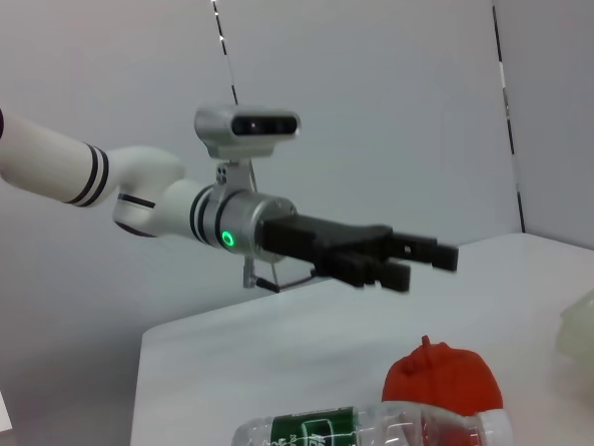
is the bottle near column 373, row 434 nearer to camera compared to point column 285, row 304
(yes/no)
yes
So how far away from us is point column 108, row 270 in this picture (centimetres)? A rough figure will do.
Approximately 85 cm.
Could you tell me how far apart the bottle near column 373, row 434 and point column 499, row 278 really are (centimetres)? A rough figure will do.
It's about 46 cm.
